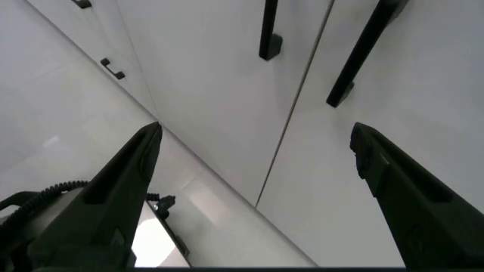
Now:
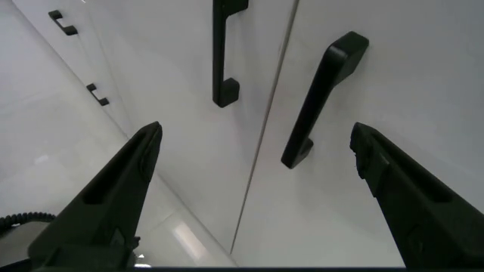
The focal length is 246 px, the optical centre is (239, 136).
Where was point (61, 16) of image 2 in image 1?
out of view
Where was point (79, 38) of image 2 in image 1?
[92, 11]
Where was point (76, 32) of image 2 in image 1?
[90, 4]
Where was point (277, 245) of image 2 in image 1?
[308, 187]
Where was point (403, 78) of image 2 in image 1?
[445, 14]
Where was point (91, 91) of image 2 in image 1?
[106, 66]
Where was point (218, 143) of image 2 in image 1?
[253, 99]
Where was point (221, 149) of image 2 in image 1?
[256, 105]
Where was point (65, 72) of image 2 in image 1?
[72, 50]
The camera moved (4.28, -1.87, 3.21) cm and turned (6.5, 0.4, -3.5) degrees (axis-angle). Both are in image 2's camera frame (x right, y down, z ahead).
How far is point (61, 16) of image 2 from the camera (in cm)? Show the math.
Same point in image 1: out of view, so can't triangulate
Depth by eye ≈ 58.9 cm
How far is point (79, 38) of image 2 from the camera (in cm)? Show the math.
Same point in image 1: (92, 11)
Lens distortion: small
Corrected for the turn = (92, 11) rotated by (-6.5, -0.4, 3.5) degrees = (104, 36)
Parallax in x = 104 - 79 = 25 px
Pixels from centre = 104 - 239 = -135 px
Depth = (focal length × move right - pixels from centre × move ahead) / parallax = (246 × 4.28 - (-135) × 3.21) / 25 = (1052.88 - (-433.35)) / 25 = 1486.23 / 25 = 59.4 cm
